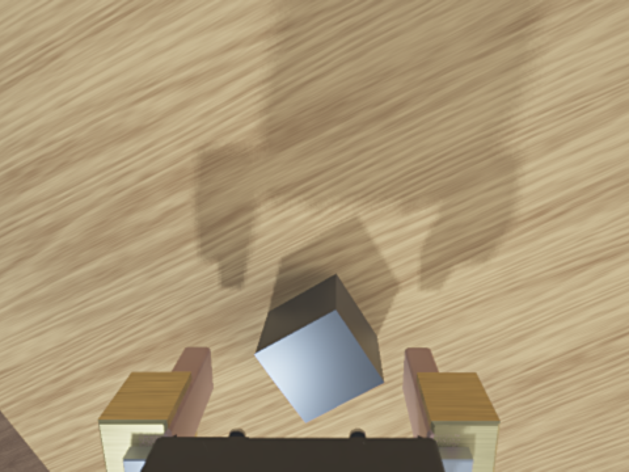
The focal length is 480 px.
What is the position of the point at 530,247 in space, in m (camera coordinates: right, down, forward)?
(0.097, 0.005, 0.211)

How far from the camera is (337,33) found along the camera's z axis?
0.621 feet

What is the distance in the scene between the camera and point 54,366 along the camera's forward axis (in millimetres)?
241

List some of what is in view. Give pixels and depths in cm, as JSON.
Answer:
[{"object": "block", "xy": [320, 349], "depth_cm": 18.9}]

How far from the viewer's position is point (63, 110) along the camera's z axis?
204 mm

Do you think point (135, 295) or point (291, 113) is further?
point (135, 295)

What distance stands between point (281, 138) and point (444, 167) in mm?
71

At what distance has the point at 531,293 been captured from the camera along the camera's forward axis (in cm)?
21.8

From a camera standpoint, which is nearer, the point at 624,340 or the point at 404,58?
the point at 404,58

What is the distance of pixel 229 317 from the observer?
0.751 feet

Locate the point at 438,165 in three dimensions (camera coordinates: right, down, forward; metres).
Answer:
(0.053, -0.030, 0.203)

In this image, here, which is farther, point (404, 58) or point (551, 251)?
point (551, 251)

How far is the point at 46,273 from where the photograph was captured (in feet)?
0.743

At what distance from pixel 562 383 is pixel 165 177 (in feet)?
0.695

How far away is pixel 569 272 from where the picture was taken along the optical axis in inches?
8.43

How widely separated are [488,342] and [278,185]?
0.408ft

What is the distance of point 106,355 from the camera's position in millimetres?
238

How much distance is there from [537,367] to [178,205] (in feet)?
0.611
